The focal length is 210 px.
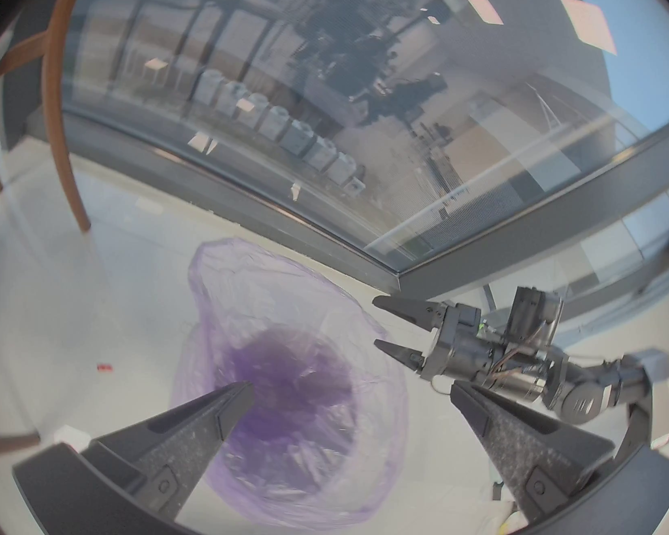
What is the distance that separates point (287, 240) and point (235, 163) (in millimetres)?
243

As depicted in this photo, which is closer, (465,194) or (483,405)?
(483,405)

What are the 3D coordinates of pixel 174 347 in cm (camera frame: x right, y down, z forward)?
(-30.4, 14.4, 32.7)

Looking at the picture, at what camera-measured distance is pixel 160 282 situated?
0.354m

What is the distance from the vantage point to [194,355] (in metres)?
0.343

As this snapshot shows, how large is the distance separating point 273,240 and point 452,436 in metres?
1.181

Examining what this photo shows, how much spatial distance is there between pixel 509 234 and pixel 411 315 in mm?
602

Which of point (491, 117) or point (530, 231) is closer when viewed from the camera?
point (491, 117)

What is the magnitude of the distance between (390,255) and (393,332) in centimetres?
29.8

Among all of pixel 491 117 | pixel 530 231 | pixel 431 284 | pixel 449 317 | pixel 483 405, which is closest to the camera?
pixel 483 405

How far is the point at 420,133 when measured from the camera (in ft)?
1.355

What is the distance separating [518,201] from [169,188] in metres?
0.965

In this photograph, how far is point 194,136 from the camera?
40.3 centimetres

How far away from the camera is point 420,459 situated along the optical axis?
1.881 feet

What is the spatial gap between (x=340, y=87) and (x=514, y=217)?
622mm

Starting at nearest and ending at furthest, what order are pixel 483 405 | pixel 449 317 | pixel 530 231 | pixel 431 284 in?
pixel 483 405, pixel 449 317, pixel 530 231, pixel 431 284

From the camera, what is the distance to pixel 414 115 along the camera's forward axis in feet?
1.249

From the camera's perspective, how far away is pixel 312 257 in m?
0.635

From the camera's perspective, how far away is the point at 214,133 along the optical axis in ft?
1.330

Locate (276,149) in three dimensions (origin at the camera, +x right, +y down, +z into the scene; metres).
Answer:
(-0.137, -0.277, 0.456)

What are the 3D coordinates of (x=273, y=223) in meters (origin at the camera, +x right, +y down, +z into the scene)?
(-0.163, -0.117, 0.548)

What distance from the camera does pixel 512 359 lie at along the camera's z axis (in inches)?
6.39

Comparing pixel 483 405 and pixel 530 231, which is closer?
pixel 483 405
